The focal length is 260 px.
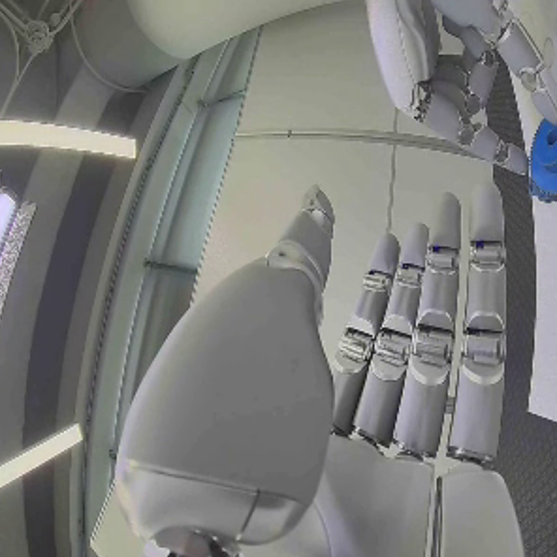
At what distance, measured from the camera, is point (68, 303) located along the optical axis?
5.223 feet

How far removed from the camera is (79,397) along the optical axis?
145.3cm

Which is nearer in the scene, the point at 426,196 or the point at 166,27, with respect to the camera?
the point at 426,196

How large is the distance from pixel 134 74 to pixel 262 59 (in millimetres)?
1053

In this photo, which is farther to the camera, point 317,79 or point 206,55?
point 206,55

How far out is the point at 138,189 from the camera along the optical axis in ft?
5.60

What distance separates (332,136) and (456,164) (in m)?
0.57

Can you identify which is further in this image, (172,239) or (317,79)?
(172,239)

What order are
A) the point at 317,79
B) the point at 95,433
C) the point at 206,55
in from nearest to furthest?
1. the point at 317,79
2. the point at 95,433
3. the point at 206,55

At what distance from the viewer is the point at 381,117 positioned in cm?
104.0

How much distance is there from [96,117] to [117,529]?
2299 millimetres

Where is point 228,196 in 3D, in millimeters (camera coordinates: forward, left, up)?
(1282, 259, 338)

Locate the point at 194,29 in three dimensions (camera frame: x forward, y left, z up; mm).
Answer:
(1285, 547, 1254)

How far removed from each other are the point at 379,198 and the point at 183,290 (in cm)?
134.1

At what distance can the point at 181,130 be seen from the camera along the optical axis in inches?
75.66

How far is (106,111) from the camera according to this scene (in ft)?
5.72

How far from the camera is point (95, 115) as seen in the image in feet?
5.52

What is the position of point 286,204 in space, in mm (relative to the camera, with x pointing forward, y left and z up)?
(1144, -36, 271)

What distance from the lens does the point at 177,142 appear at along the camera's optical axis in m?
1.92

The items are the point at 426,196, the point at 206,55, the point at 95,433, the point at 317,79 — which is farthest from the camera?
the point at 206,55

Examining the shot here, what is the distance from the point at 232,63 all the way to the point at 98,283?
5.897 feet

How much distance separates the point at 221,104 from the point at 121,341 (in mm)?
1689

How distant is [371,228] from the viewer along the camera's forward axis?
985 millimetres
